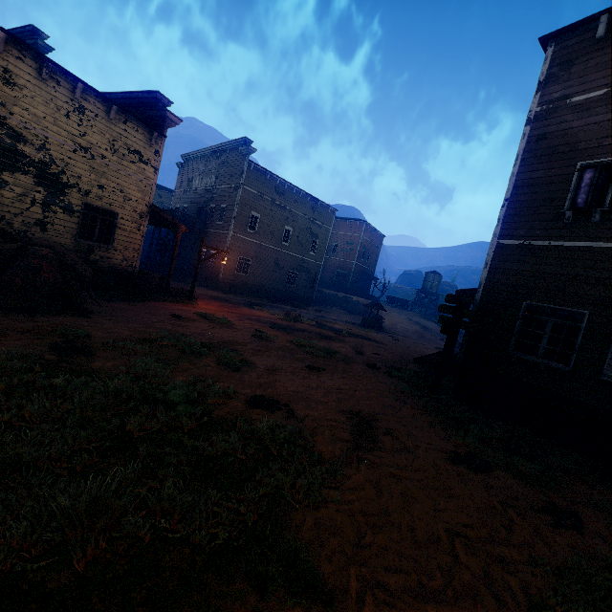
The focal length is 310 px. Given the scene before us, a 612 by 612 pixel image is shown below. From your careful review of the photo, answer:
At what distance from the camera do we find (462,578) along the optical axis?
2.83m

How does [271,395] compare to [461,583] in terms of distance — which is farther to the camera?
[271,395]

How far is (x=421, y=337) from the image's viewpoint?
3134cm

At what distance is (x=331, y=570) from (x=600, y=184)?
16.3m

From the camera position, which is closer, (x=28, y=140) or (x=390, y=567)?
(x=390, y=567)

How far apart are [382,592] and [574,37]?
44.6 ft

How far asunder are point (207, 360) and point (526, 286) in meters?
8.89

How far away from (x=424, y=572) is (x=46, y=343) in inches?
285

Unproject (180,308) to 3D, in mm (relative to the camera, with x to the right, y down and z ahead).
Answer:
(-5509, 105, 13406)

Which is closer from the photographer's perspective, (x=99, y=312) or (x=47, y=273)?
(x=47, y=273)

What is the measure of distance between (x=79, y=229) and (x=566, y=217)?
1595 centimetres

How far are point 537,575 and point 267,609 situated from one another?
2.79 m

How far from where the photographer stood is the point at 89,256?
12078mm

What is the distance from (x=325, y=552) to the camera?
2.79 meters

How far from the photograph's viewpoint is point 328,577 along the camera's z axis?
2.55 meters

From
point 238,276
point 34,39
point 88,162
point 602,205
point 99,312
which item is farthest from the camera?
point 238,276

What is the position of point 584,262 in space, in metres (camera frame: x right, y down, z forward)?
(7.00, -1.09, 7.69)

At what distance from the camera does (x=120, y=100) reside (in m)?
14.5

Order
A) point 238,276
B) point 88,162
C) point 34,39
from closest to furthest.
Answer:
1. point 88,162
2. point 34,39
3. point 238,276

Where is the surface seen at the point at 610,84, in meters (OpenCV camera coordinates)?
(7.81, -5.67, 7.84)

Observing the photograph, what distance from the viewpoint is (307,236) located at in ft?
104

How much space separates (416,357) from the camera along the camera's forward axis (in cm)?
1627

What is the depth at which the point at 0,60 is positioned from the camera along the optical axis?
8680mm
